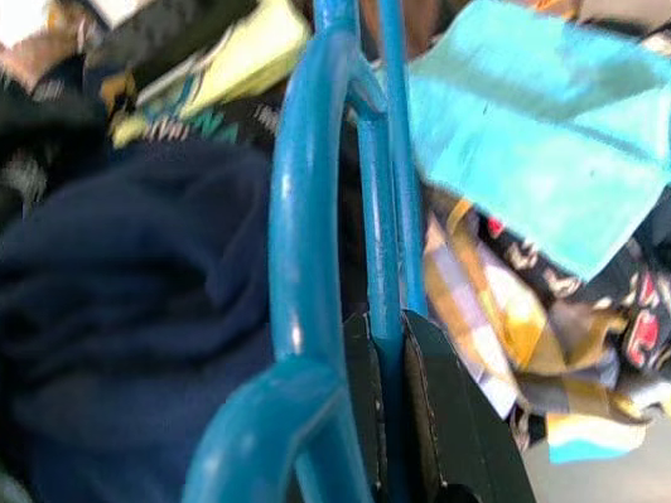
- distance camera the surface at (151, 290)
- Estimated at 21.3 centimetres.
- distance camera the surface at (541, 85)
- Estimated at 39.6 centimetres.
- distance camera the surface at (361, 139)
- Estimated at 10.5 centimetres.
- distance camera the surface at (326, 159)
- Estimated at 6.1 centimetres.
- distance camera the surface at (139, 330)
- Estimated at 20.3 centimetres.
